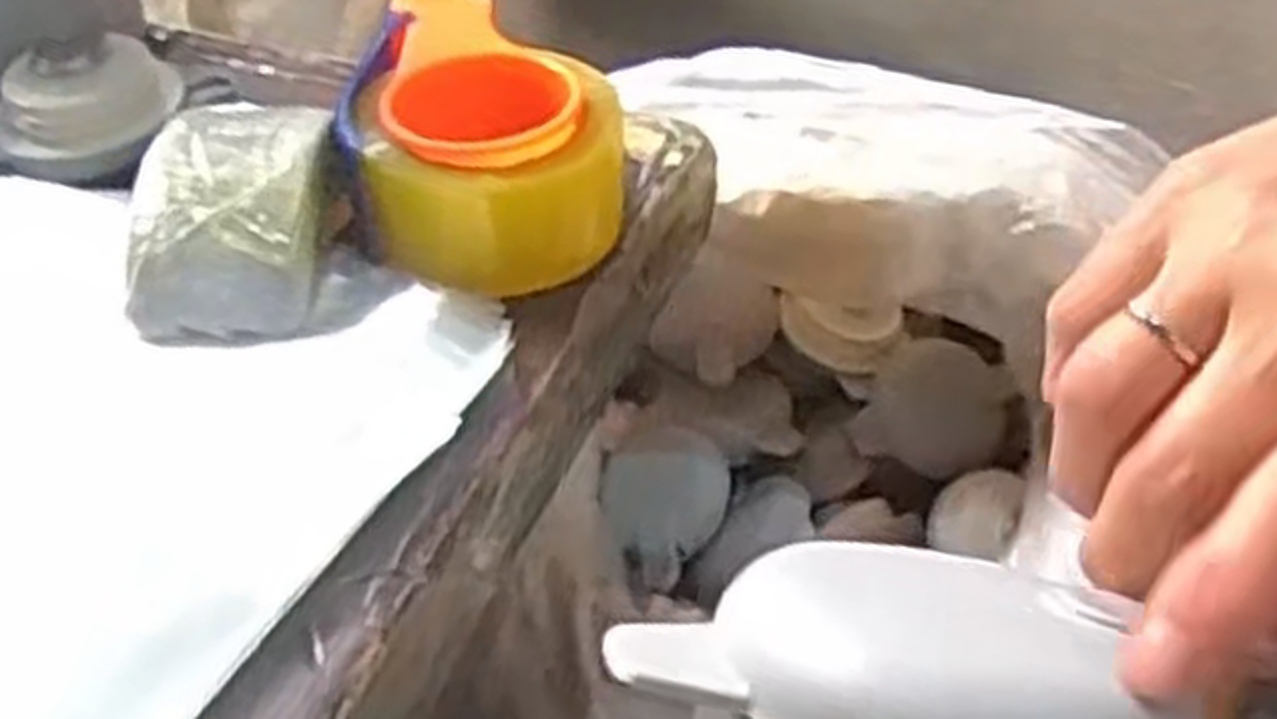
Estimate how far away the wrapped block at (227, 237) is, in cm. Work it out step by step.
Endpoints: (227, 104), (227, 343)
Actual size ≈ 9.1 cm
Size in the image = 343 − 104 = 239 px
Focal length ≈ 1490 px
Distance = focal length × actual size ÷ size in the image = 1490 × 9.1 ÷ 239 = 56.7 cm
